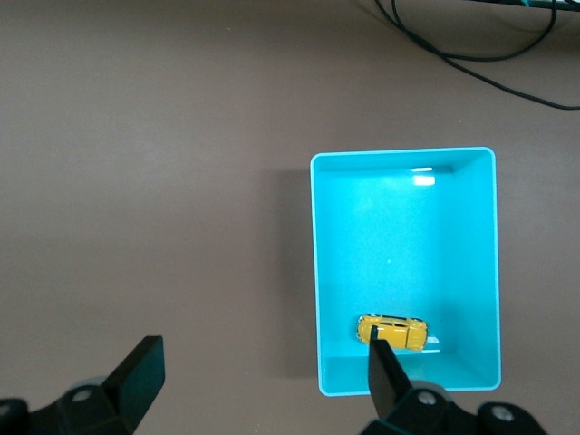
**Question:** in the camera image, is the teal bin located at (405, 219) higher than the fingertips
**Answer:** yes

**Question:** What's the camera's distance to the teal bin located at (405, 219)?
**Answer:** 552mm

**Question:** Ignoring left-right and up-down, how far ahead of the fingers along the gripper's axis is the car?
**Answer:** 343mm

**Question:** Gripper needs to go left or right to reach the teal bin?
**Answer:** right

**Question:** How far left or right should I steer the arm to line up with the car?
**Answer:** 181mm right

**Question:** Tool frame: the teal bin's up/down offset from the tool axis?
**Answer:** 13mm up

